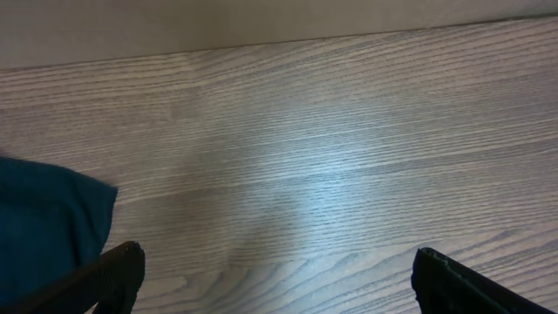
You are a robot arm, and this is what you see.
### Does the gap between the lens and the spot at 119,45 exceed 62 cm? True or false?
False.

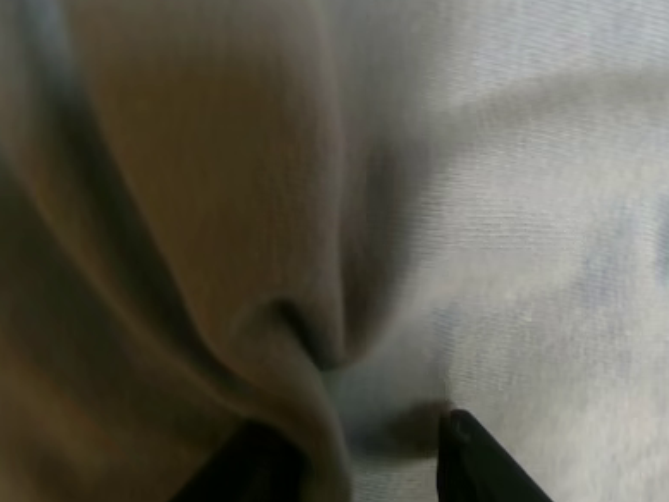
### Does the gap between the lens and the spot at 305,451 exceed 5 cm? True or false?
True.

